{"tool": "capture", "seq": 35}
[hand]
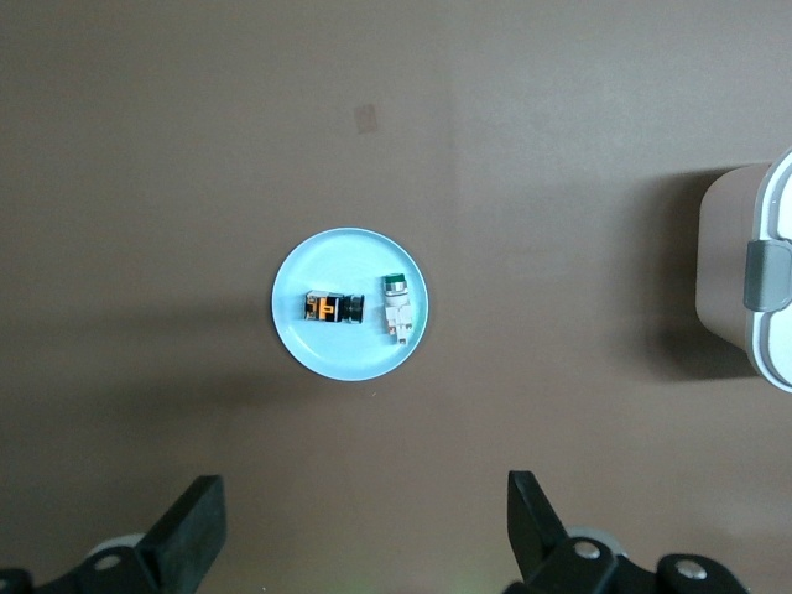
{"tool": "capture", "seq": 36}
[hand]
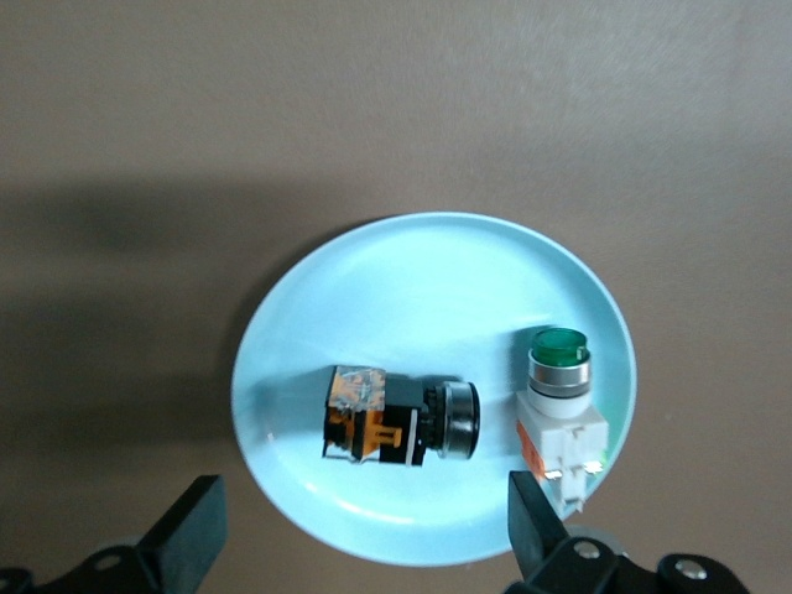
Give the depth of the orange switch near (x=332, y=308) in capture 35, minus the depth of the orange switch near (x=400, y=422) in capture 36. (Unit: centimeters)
35.3 cm
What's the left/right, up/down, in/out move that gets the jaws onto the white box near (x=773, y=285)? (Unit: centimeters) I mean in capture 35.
right 34.1 cm / up 5.5 cm / forward 26.3 cm
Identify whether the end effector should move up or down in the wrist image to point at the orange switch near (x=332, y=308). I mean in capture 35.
up
